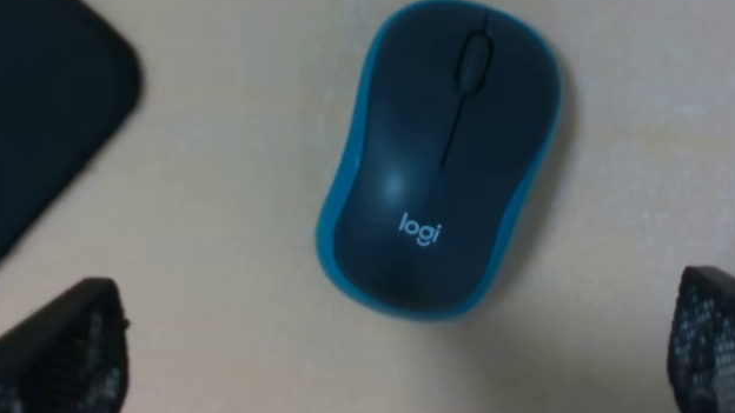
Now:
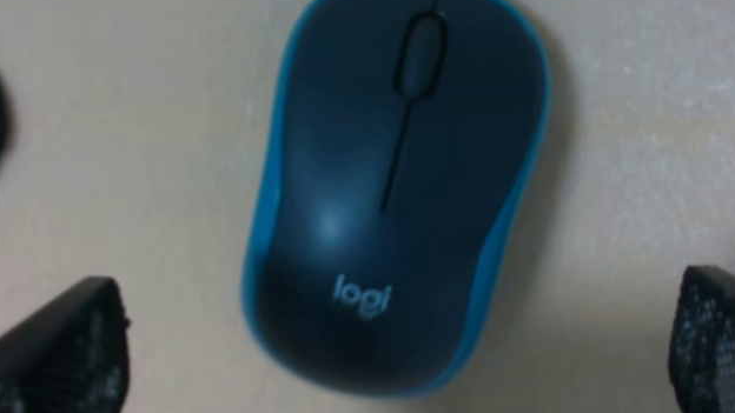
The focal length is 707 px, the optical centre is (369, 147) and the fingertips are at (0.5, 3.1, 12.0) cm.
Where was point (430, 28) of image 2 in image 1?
[481, 43]
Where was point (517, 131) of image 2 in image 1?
[538, 123]
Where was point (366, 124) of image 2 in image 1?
[432, 106]
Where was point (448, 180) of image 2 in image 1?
[488, 152]
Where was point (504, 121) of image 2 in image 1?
[530, 115]
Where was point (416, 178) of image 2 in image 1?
[465, 148]
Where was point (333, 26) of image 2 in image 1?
[409, 35]
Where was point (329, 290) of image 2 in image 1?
[396, 222]
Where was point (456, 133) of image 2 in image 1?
[495, 120]
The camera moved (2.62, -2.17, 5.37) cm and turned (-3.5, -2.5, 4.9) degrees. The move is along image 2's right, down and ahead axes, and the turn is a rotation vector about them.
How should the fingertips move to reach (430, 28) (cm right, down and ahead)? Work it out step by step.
In image 1: (481, 43)
Lens distortion: small
With the camera's turn undone = (481, 43) rotated by (3.5, 2.5, -4.9) degrees = (503, -13)
Shift in x = 503 − 430 = 73 px
Pixels from centre = 503 − 369 = 134 px
Depth = (focal length × move right − pixels from centre × move ahead) / shift = (707 × 2.62 − 134 × 5.37) / 73 = (1852.34 − 719.58) / 73 = 1132.76 / 73 = 15.5 cm
Right of the camera = (x − centre x) × depth / focal length = (430 − 369) × 15.5 / 707 = 1.3 cm
Down from the camera = (y − centre y) × depth / focal length = (28 − 147) × 15.5 / 707 = -2.6 cm
Offset = (right, down, depth) − fingertips = (1.3, -2.6, 15.5) − (0.5, 3.1, 12.0) = (0.8, -5.7, 3.5) cm
Would the fingertips close on that exact spot? no
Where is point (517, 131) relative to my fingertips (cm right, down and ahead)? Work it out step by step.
In image 1: (538, 123)
Lens distortion: small
With the camera's turn undone = (538, 123) rotated by (3.5, 2.5, -4.9) degrees = (567, 63)
Shift in y = 63 − 131 = -68 px
Pixels from centre = 63 − 147 = -84 px
Depth = (focal length × move down − pixels from centre × move ahead) / shift = (707 × (-2.17) − (-84) × 5.37) / (-68) = (-1534.19 − (-451.08)) / (-68) = -1083.11 / (-68) = 15.9 cm
Right of the camera = (x − centre x) × depth / focal length = (517 − 369) × 15.9 / 707 = 3.3 cm
Down from the camera = (y − centre y) × depth / focal length = (131 − 147) × 15.9 / 707 = -0.4 cm
Offset = (right, down, depth) − fingertips = (3.3, -0.4, 15.9) − (0.5, 3.1, 12.0) = (2.8, -3.5, 3.9) cm
Would the fingertips close on that exact spot? no
